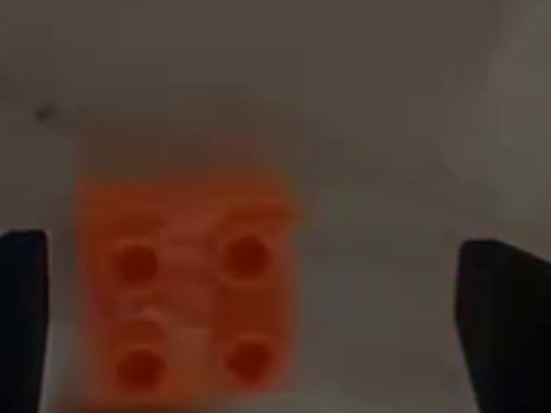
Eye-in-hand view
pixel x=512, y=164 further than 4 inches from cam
Yes.
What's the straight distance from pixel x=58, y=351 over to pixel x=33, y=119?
1.6 inches.
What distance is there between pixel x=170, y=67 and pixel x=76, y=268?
1.5 inches.
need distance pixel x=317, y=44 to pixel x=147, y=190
1.5 inches.
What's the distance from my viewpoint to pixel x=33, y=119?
5.8 inches.
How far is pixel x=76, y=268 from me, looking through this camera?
6.2 inches.
